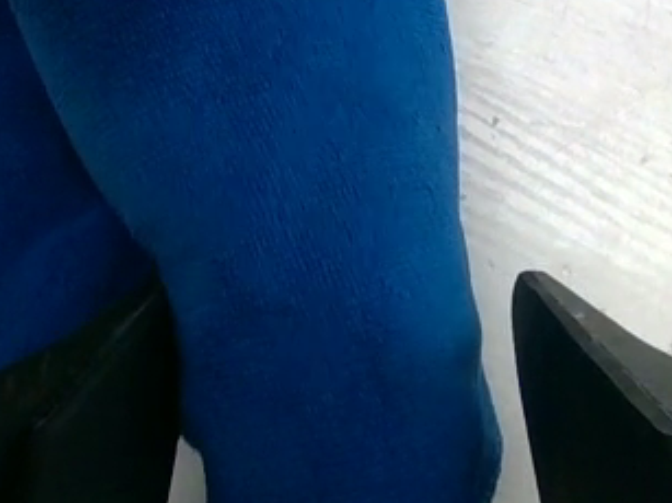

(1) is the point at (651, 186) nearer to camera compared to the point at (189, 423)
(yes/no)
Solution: No
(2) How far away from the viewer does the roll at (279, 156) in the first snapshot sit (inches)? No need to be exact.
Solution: 5
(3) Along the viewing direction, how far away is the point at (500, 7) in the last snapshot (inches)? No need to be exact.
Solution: 7
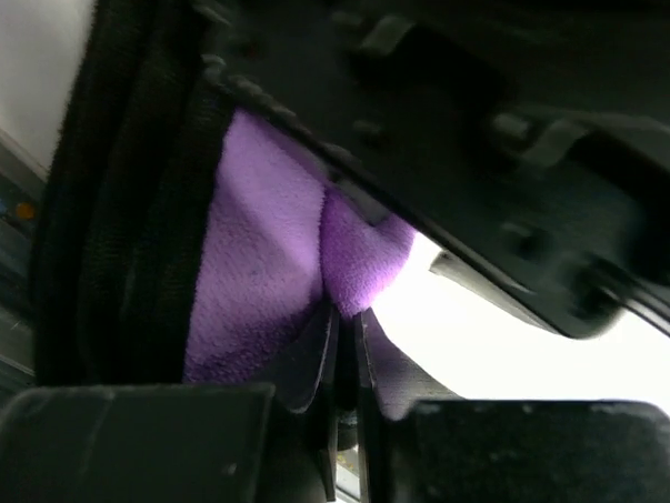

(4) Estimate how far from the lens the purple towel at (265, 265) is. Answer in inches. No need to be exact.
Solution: 5
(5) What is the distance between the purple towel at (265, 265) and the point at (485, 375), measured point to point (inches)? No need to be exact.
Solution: 8
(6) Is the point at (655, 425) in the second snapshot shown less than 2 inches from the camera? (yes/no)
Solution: Yes
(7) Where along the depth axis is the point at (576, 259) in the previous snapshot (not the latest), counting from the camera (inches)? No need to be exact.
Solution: 7
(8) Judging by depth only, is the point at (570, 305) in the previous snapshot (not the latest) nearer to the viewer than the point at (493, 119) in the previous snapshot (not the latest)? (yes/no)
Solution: Yes
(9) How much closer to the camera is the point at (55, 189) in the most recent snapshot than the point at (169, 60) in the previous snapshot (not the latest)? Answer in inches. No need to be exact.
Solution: 1
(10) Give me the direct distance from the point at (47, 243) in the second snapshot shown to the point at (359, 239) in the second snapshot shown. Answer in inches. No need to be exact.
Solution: 3
